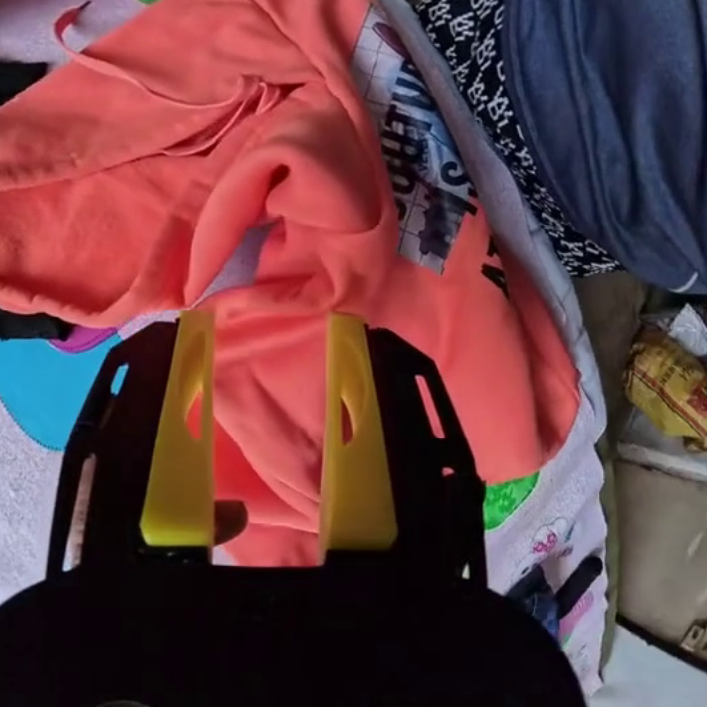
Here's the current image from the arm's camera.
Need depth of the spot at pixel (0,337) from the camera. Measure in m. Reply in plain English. From the viewpoint of this photo, the spot at pixel (0,337) is 0.230 m away.
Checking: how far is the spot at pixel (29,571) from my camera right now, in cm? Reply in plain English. The spot at pixel (29,571) appears at a camera distance of 27.1 cm.
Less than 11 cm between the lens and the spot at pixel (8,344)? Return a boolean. false
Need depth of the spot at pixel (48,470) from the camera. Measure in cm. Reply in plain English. In camera coordinates, the spot at pixel (48,470) has a depth of 26.5 cm.
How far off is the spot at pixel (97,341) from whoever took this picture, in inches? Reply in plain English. From the lens, the spot at pixel (97,341) is about 10.3 in away.
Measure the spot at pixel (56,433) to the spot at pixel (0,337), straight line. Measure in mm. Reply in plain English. The estimated distance from the spot at pixel (0,337) to the spot at pixel (56,433) is 103 mm.
